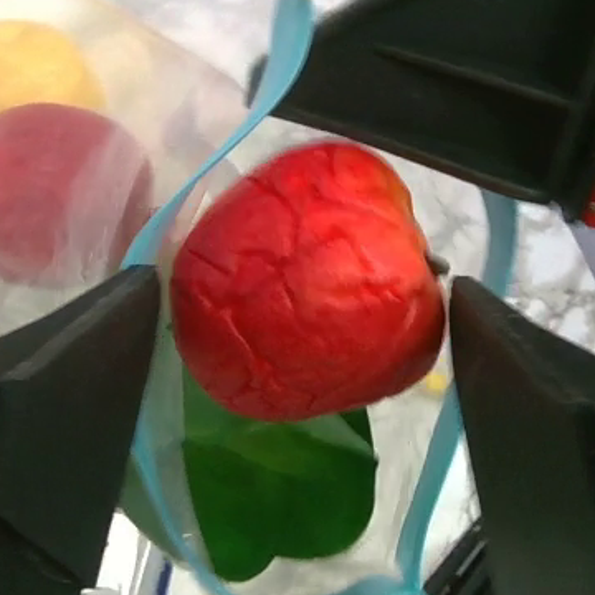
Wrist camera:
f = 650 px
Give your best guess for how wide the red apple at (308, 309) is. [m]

About 0.057 meters.

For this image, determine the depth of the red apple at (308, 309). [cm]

About 12.8 centimeters.

